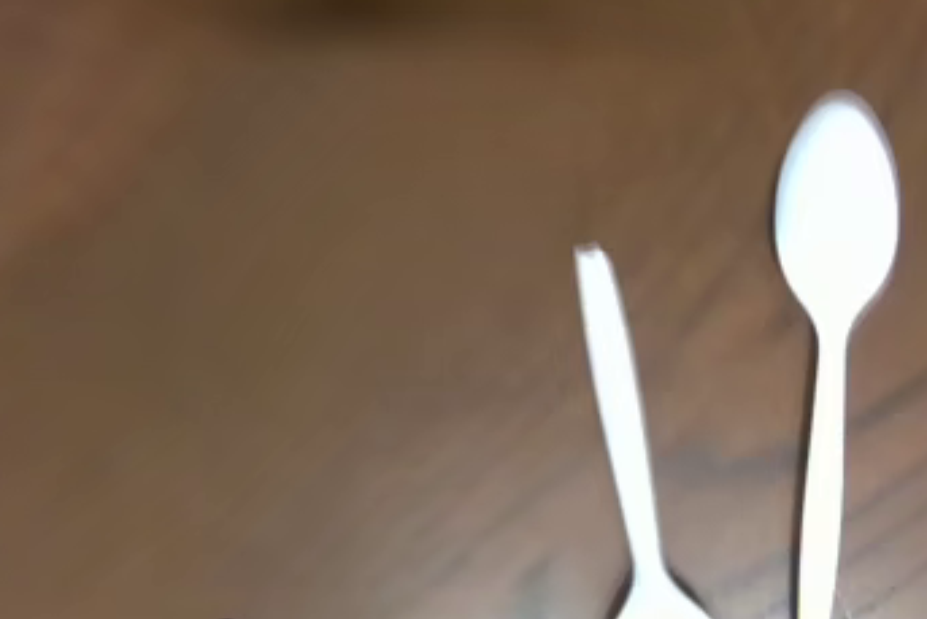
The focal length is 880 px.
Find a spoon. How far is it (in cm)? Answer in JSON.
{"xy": [839, 174], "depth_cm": 26.1}
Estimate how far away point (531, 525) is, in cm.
27.7
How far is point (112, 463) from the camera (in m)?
0.277
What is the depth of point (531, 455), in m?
0.274
